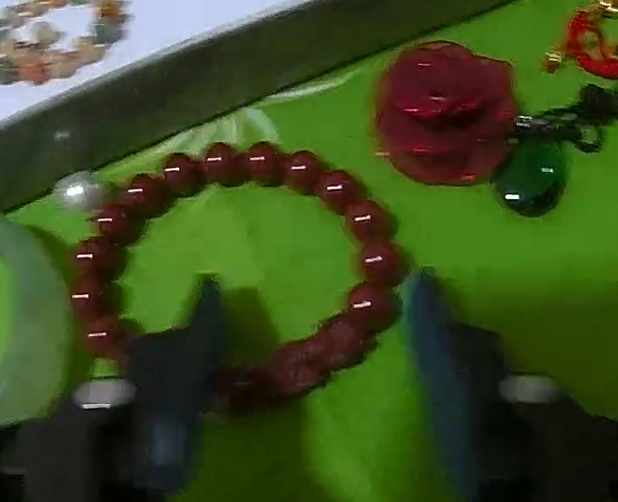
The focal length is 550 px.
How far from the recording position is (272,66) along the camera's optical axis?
0.519 feet

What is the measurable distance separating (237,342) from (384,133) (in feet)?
0.220

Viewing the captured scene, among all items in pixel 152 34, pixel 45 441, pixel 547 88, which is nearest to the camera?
pixel 45 441

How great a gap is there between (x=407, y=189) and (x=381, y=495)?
3.18 inches

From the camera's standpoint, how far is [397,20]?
16.5cm

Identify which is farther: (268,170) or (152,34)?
(152,34)

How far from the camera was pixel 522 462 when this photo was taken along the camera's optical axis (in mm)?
68

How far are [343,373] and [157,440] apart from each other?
6.0 centimetres

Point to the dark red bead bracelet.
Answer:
[227, 254]

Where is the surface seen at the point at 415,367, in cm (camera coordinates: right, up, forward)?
(2.4, -2.8, 12.4)

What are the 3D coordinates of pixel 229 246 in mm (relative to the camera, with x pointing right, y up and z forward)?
(-21, 1, 145)

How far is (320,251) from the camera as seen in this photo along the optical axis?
5.59 inches

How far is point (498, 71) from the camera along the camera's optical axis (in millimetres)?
142

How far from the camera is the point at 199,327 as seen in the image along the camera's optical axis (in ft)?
0.341

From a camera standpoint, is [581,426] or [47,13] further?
[47,13]

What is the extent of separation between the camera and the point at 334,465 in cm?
11.5

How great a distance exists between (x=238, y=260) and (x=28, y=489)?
3.52 inches

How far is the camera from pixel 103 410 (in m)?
0.075
